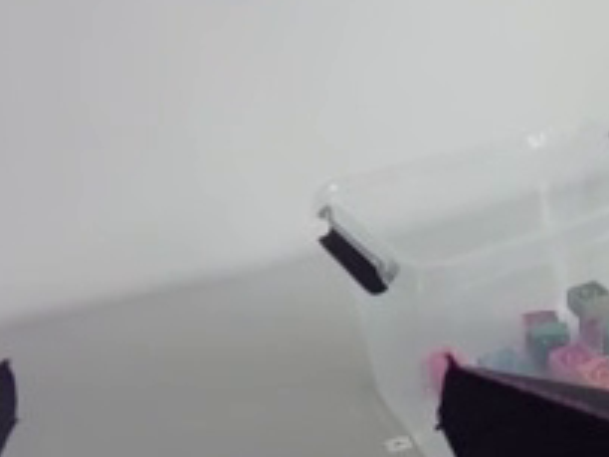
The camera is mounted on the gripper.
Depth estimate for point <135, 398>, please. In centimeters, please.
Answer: 60.1 cm
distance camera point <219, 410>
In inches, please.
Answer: 22.4 in
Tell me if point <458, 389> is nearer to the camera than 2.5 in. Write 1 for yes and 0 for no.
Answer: 0
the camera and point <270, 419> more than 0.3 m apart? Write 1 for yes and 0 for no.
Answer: 1
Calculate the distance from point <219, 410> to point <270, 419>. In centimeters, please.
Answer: 4.9 cm
